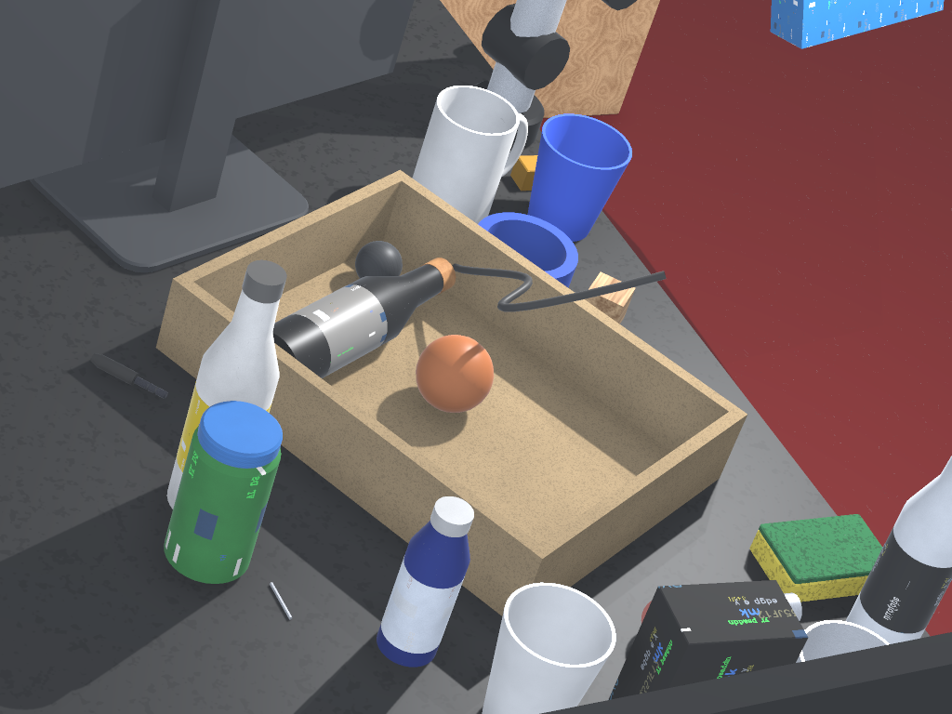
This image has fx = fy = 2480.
In the comparison between the bottle located at (359,316) and the jar located at (223,492), the closer to the camera is the jar.
Along the camera's viewing axis, the sponge located at (817,555) is 6.8 ft out.
Of the point at (538,92) and the point at (528,680), the one farther from the camera is the point at (538,92).
The z-distance from the camera to the point at (569,634) is 6.1 ft.
The z-distance from the camera to the point at (311,271) is 7.3 ft.
In camera coordinates, the point at (372,689) has a depth of 6.1 ft.
